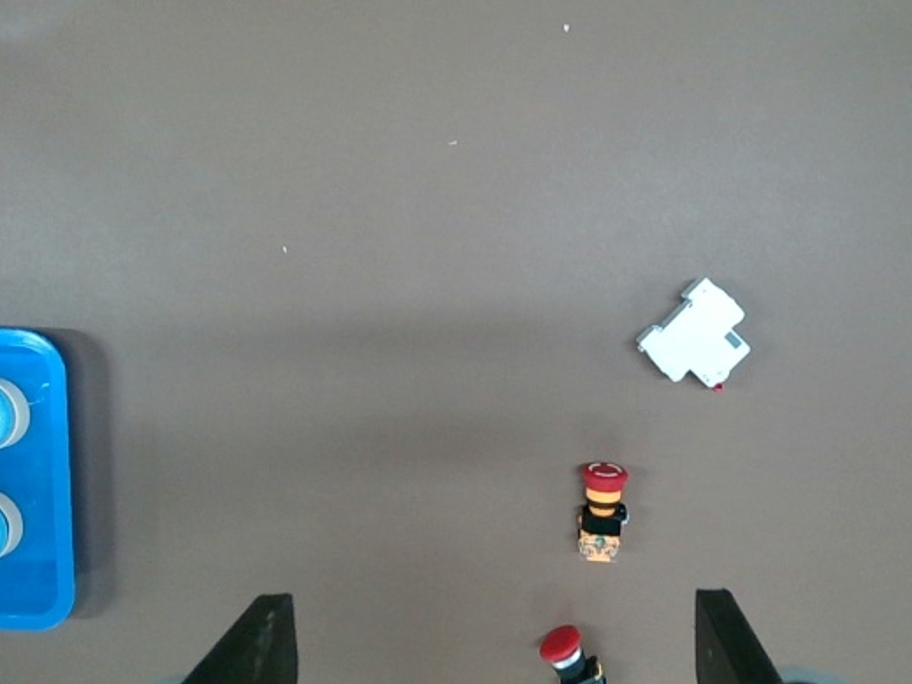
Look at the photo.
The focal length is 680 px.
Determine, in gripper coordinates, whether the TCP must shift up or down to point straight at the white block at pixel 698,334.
up
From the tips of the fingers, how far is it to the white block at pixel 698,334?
15.7 inches
